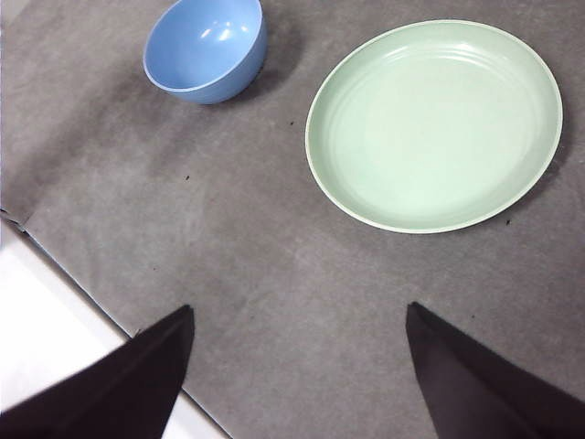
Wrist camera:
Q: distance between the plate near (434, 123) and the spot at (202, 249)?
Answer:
240 mm
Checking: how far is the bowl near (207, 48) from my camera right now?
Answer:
482 mm
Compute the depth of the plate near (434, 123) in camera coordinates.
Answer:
361 mm
